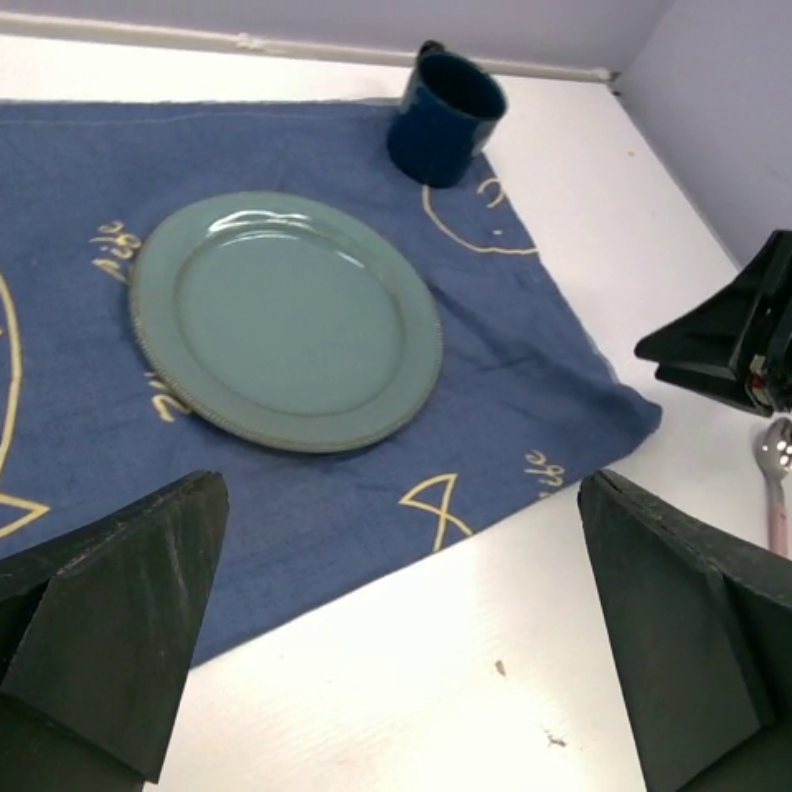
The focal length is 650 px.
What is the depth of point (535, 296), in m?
0.587
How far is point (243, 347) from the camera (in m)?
0.432
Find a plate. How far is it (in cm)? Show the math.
Location: (286, 322)
Edges: (141, 249), (429, 393)
Apparent span = sqrt((429 - 141)^2 + (393 - 249)^2) = 322 px
Physical span: about 21.8 cm
Depth = focal length * physical span / apparent span = 650 * 21.8 / 322 = 44.0 cm
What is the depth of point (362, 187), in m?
0.557
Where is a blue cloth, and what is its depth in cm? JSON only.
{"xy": [37, 428], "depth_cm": 35.4}
